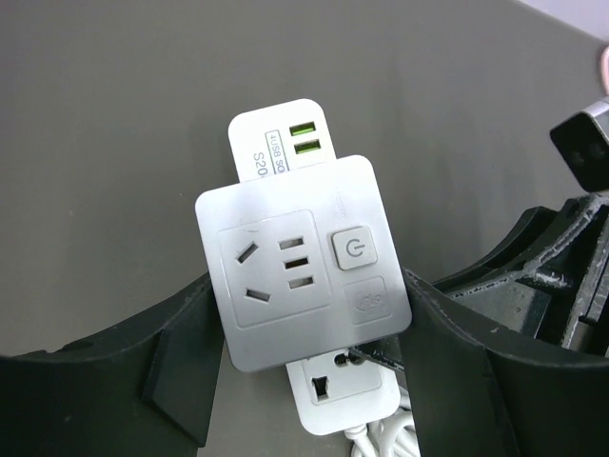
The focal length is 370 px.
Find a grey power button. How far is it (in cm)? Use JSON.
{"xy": [354, 250], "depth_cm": 11.7}
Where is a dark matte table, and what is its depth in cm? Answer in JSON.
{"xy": [114, 143], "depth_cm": 19.9}
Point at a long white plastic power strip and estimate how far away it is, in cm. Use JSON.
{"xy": [262, 133], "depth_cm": 18.7}
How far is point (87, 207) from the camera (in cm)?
18.7
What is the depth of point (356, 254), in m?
0.12
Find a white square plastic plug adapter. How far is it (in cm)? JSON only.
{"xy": [295, 267], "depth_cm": 11.7}
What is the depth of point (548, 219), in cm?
19.4
